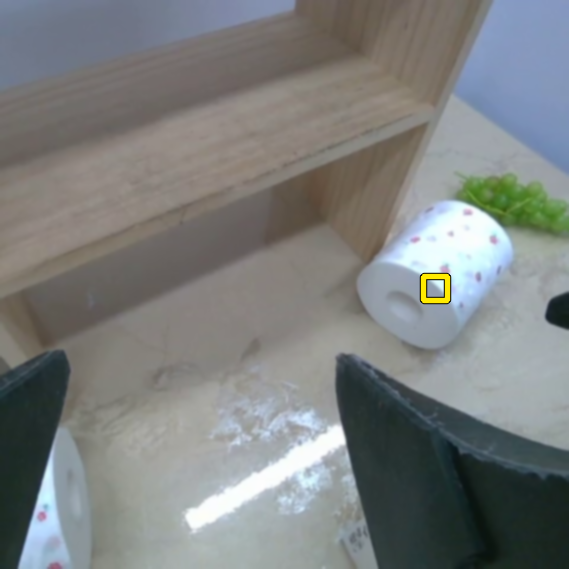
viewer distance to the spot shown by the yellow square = 417 mm.
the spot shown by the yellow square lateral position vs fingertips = Right by 200 mm.
